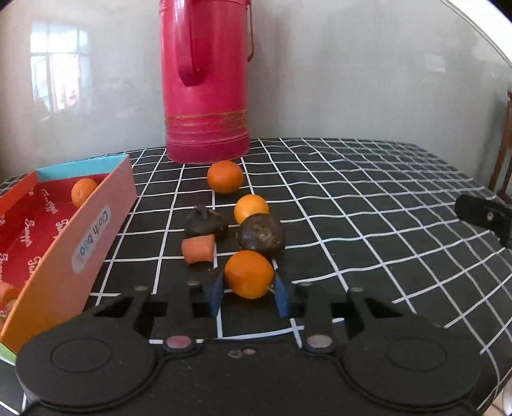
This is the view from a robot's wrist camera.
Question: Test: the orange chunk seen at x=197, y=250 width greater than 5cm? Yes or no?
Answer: no

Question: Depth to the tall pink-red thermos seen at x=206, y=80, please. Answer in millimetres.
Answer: Roughly 297mm from the viewpoint.

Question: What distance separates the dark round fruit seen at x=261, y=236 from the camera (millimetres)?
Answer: I'd say 178mm.

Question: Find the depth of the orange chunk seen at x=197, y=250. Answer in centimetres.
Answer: 17.6cm, roughly.

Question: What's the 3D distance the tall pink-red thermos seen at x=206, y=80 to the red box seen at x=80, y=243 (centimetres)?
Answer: Approximately 27.1cm.

